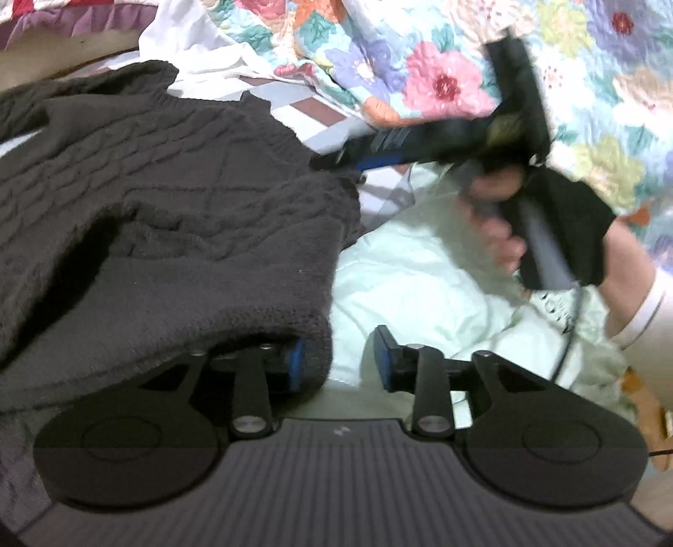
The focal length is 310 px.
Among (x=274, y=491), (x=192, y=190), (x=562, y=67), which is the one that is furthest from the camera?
(x=562, y=67)

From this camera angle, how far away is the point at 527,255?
197 millimetres

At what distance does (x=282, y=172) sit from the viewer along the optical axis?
11.03 inches

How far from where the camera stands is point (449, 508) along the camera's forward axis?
37 mm

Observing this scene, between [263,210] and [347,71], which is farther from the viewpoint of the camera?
[347,71]

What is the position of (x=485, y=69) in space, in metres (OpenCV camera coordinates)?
(0.236, -0.312, 0.399)

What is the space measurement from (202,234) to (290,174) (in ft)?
0.40

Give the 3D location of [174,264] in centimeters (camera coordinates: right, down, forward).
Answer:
(-9.5, 0.2, 16.2)

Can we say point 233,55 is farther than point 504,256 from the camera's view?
Yes

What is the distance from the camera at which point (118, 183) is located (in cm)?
19.4

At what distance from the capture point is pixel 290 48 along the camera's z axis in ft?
1.49

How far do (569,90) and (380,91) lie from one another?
32.9 centimetres

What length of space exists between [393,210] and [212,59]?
0.38m

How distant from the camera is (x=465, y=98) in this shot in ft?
1.38

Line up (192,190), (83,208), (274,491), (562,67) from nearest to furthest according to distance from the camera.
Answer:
(274,491) < (83,208) < (192,190) < (562,67)

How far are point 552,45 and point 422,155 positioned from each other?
1.456ft

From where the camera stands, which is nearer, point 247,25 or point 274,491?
point 274,491

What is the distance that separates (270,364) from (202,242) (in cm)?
11.4

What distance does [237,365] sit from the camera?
8.8 centimetres

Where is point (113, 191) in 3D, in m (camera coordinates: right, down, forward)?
(-0.172, -0.053, 0.189)

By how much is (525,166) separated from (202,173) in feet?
0.82

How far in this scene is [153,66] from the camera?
26.0 centimetres

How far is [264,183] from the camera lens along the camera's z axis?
26.0cm
